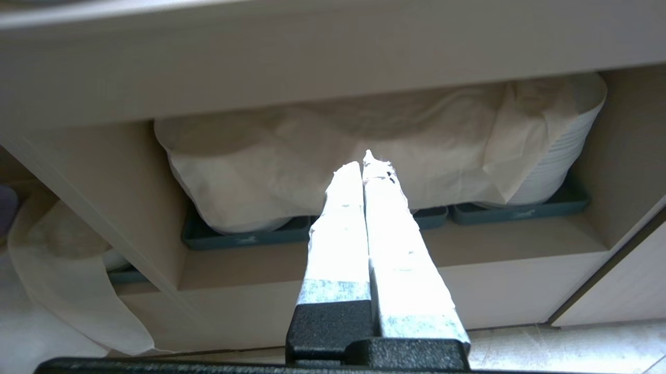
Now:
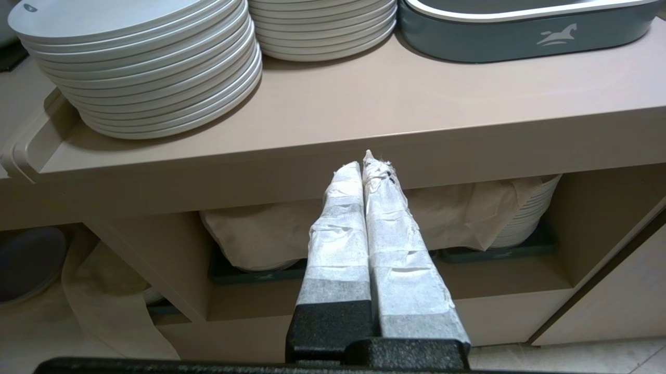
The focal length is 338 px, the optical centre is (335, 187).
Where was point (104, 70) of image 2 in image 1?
out of view
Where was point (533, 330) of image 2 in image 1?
[554, 308]
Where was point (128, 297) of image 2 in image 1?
[84, 261]
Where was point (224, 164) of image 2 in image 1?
[164, 24]
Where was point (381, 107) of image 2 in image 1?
out of view
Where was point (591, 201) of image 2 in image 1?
[636, 140]
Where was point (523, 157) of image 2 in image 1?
[580, 25]
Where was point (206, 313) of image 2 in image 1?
[177, 281]
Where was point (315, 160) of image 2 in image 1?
[291, 20]
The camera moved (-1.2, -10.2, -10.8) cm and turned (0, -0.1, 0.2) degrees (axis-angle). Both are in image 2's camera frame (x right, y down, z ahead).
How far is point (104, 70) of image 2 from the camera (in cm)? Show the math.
In image 1: out of view, so can't triangulate
Depth by eye ≈ 31.0 cm
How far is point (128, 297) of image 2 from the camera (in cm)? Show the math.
In image 1: (84, 261)
Lens distortion: small
With the camera's turn undone = (84, 261) rotated by (0, 0.1, -0.2) degrees = (85, 262)
Shift in x = 85 - 128 = -43 px
Pixels from centre = 85 - 335 = -250 px
Depth = (focal length * move right - pixels from centre * move ahead) / shift = (338 * (-1.2) - (-250) * (-10.8)) / (-43) = (-405.6 - 2700) / (-43) = -3105.6 / (-43) = 72.2 cm
